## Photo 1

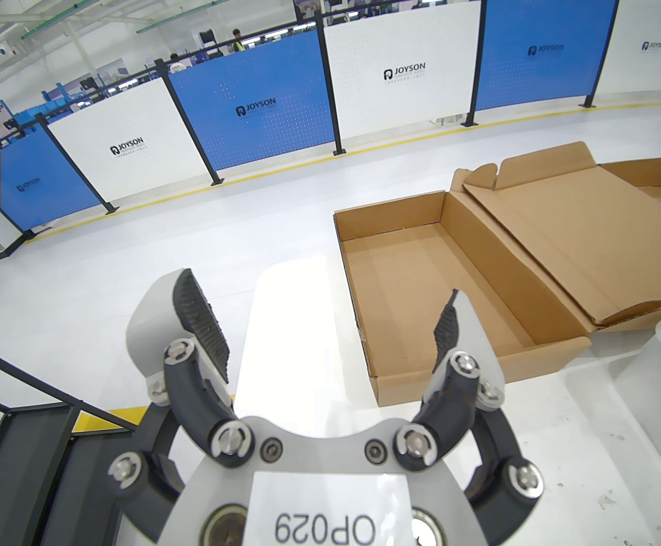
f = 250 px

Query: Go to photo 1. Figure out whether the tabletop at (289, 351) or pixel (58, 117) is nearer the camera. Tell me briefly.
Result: The tabletop at (289, 351), by the look of it.
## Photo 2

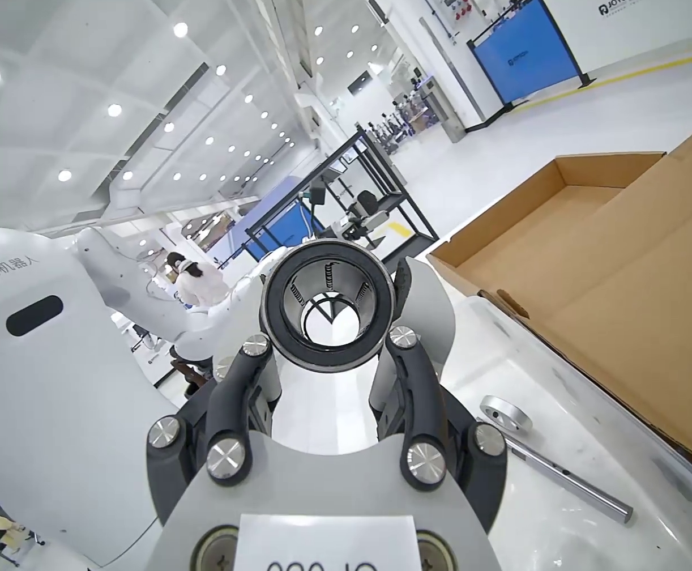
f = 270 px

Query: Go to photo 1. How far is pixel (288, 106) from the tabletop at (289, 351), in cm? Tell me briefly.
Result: My estimate is 285 centimetres.
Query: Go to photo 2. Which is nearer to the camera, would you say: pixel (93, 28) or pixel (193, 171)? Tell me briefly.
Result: Pixel (93, 28) is nearer.
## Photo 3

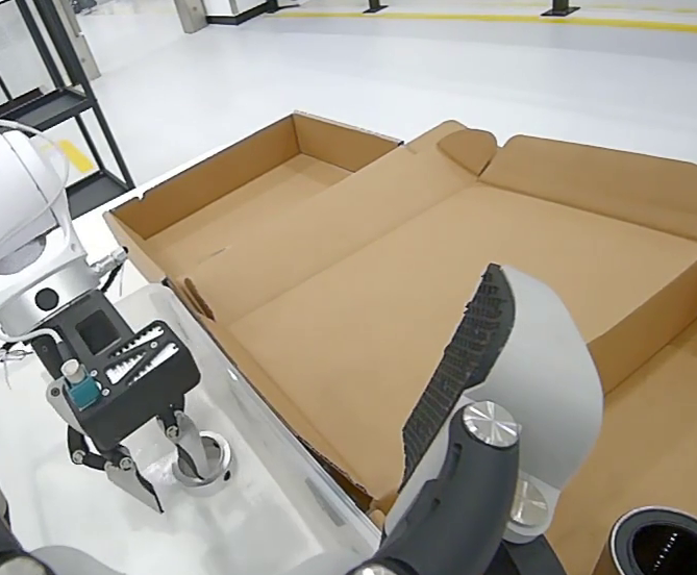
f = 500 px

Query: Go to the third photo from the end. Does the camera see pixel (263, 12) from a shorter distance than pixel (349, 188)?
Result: no
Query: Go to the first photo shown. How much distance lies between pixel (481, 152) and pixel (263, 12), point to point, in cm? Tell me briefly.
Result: My estimate is 304 centimetres.
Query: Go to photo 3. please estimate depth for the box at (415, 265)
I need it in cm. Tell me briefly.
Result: It's 47 centimetres away.
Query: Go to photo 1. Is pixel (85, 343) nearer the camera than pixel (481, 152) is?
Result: yes
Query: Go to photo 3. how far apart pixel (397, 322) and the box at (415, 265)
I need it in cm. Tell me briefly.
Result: It comes to 7 centimetres.
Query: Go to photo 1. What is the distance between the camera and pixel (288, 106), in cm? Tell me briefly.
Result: 249 centimetres, roughly.
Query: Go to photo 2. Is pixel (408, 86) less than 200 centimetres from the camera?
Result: no
